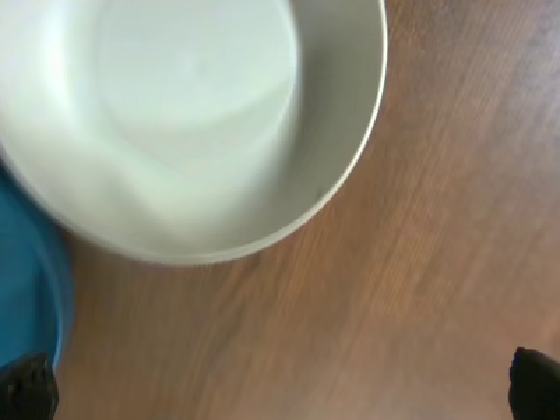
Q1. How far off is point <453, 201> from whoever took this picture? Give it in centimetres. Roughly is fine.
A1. Close to 26 centimetres.

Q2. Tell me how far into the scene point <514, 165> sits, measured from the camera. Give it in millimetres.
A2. 256 millimetres.

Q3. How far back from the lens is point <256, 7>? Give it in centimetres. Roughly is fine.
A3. That's 25 centimetres.

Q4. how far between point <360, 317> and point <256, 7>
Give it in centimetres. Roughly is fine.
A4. I'd say 20 centimetres.

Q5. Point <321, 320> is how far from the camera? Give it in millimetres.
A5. 293 millimetres or so.

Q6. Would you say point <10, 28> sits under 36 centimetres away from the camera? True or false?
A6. true

